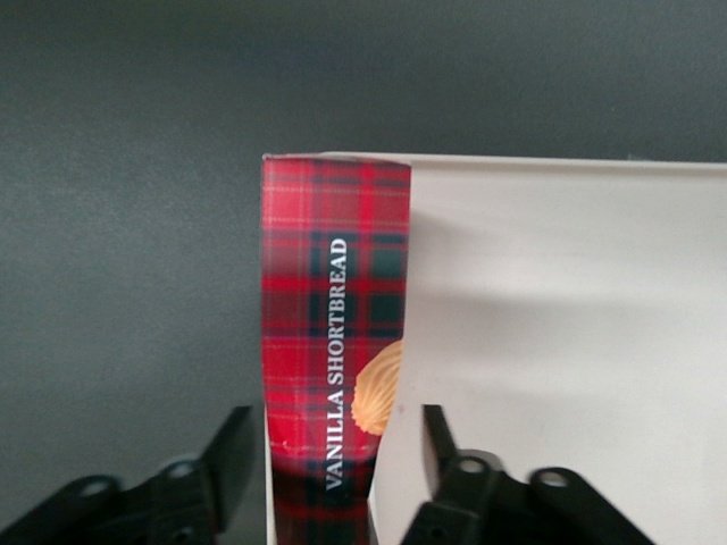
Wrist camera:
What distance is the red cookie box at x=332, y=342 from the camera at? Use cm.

11.2 cm.

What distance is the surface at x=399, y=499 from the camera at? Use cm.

23.5 cm.

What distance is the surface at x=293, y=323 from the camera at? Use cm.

11.0 cm.

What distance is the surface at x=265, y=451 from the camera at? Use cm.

22.7 cm.

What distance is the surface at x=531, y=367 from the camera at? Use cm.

24.0 cm.

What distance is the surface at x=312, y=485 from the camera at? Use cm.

11.5 cm.

